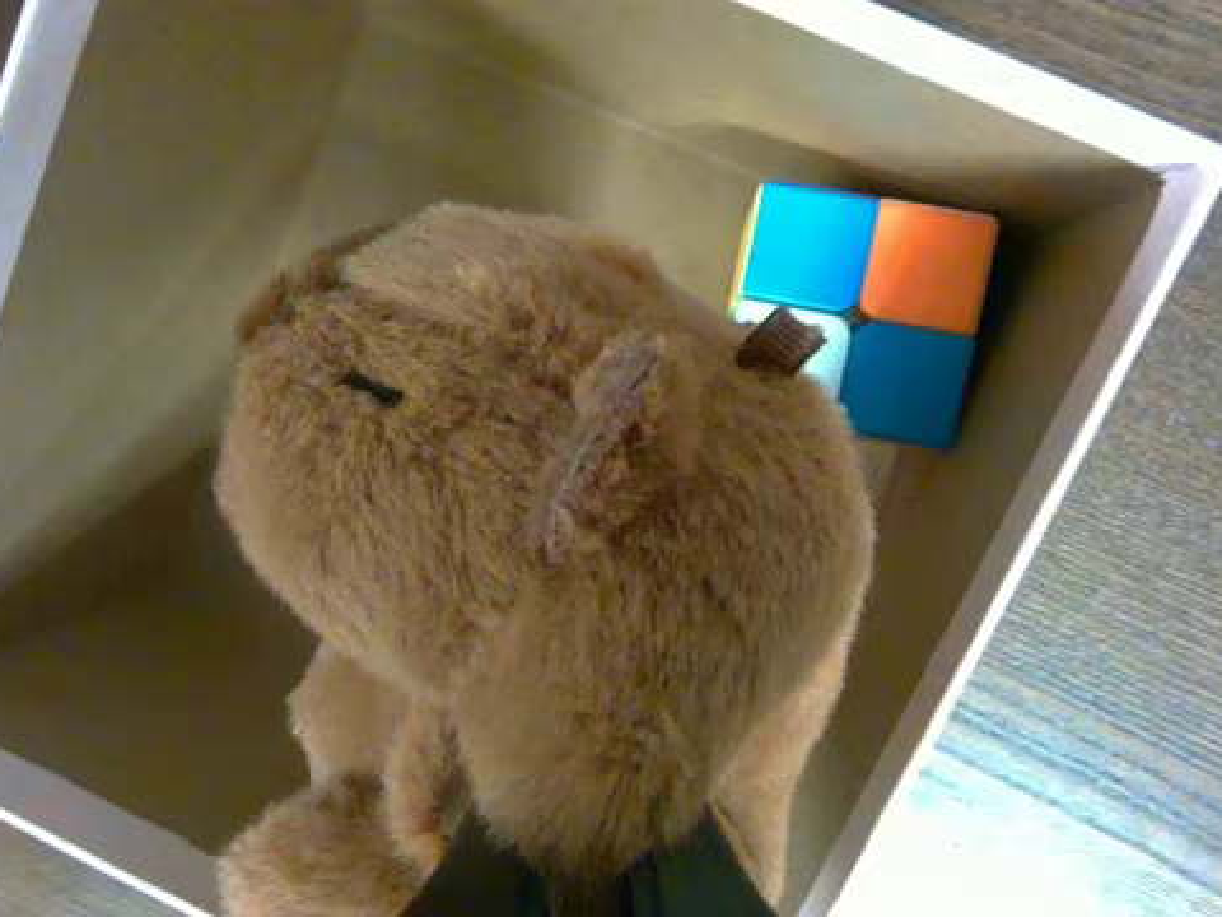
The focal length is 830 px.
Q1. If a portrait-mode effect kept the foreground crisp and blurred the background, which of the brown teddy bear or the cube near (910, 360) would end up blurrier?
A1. the cube

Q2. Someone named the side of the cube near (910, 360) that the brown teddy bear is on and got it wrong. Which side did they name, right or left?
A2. right

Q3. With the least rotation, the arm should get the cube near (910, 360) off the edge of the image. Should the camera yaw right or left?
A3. left

